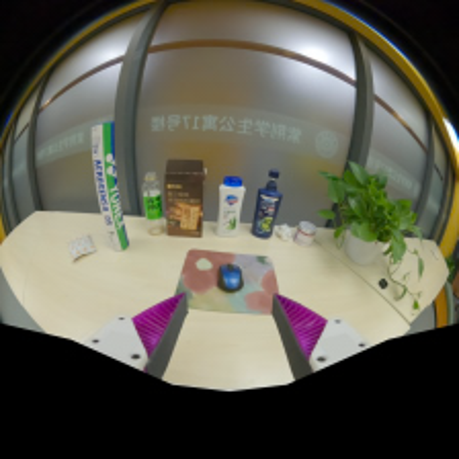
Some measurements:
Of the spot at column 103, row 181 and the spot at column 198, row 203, the spot at column 198, row 203 is lower.
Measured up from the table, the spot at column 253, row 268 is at 0 millimeters.
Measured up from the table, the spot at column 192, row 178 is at 207 millimeters.
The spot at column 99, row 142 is 339 millimeters above the table.
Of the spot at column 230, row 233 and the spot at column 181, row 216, the spot at column 230, row 233 is lower.
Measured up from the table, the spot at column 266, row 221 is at 75 millimeters.
